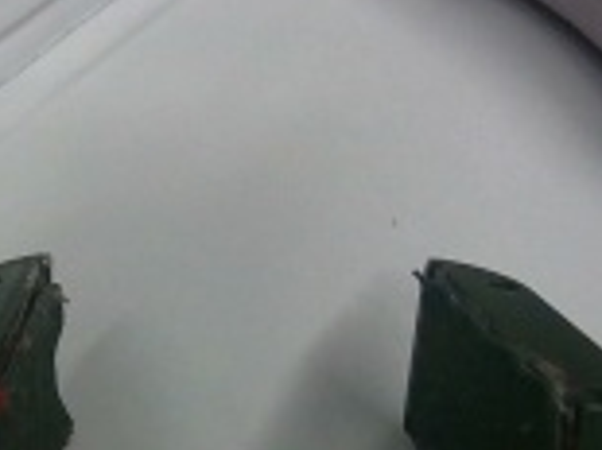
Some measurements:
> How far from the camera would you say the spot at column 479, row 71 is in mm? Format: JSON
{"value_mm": 148}
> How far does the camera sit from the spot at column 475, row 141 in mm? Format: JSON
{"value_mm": 140}
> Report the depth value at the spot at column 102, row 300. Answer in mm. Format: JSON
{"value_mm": 115}
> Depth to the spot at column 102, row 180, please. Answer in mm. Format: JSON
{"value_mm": 125}
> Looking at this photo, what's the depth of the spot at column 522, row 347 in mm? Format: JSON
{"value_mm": 79}
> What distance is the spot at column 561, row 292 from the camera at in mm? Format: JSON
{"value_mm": 128}
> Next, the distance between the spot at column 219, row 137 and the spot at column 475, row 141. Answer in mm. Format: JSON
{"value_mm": 40}
